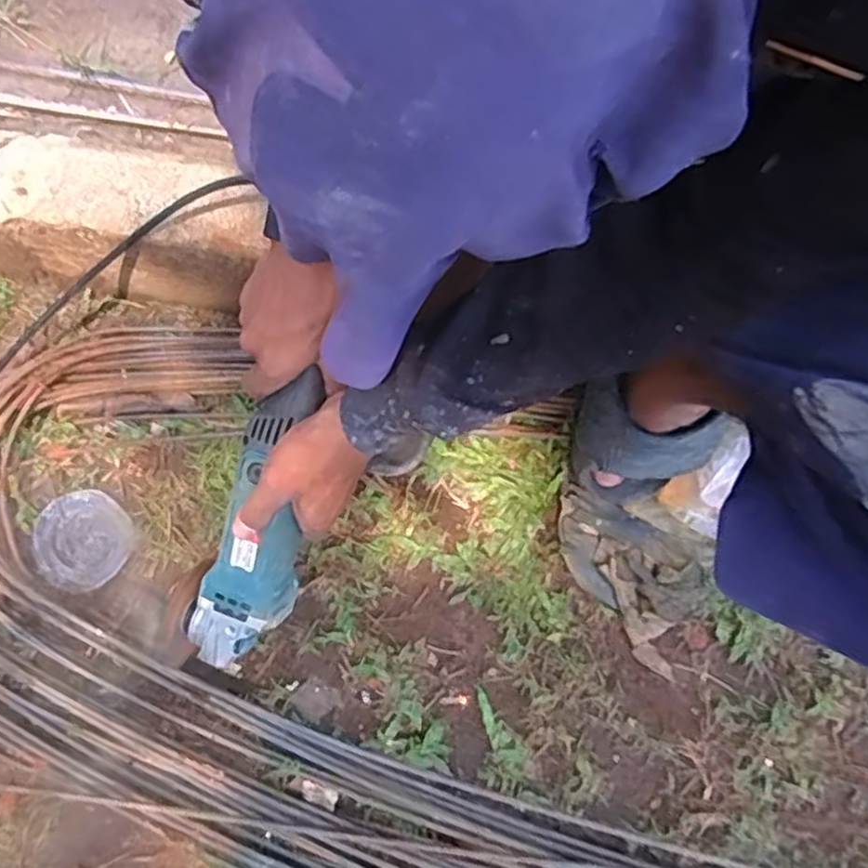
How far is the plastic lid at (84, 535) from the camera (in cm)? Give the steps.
Edges: (31, 541), (137, 541)
True size ≈ 9.7 cm
Size in the image = 137 − 31 = 106 px
Focal length ≈ 730 px
Depth = focal length × true size / size in the image = 730 × 9.7 / 106 = 66.8 cm
